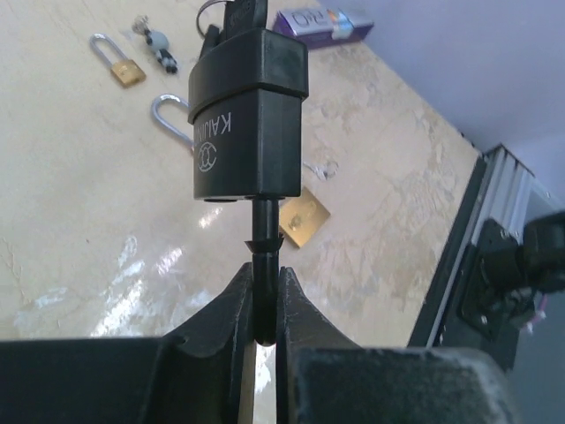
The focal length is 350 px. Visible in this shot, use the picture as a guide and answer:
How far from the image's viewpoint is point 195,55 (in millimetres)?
462

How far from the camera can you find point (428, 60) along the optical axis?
639mm

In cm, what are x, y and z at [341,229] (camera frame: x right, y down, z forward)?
(7.0, 1.9, 45.6)

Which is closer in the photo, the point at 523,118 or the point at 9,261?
the point at 9,261

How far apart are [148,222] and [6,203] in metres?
0.123

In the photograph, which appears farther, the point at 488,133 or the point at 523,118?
the point at 488,133

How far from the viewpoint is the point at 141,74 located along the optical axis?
408 millimetres

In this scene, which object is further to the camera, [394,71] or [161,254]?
[394,71]

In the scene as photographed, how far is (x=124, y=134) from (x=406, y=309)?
408 mm

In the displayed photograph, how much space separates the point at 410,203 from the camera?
0.528 metres

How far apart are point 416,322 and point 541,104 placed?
18.04 inches

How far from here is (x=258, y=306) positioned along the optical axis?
11.4 cm

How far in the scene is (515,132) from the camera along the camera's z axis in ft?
2.147

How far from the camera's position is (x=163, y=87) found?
16.68 inches

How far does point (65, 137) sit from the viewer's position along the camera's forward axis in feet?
1.164

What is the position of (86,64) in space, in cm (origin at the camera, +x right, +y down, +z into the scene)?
(-23.3, -17.4, 39.4)

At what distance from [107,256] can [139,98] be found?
0.193 meters
